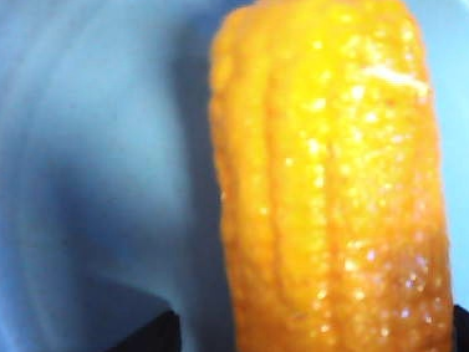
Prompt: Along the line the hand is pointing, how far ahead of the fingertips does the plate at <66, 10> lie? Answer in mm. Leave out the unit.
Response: 18

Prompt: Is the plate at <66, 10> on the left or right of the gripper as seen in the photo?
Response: left

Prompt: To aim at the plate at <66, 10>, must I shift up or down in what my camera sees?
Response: up

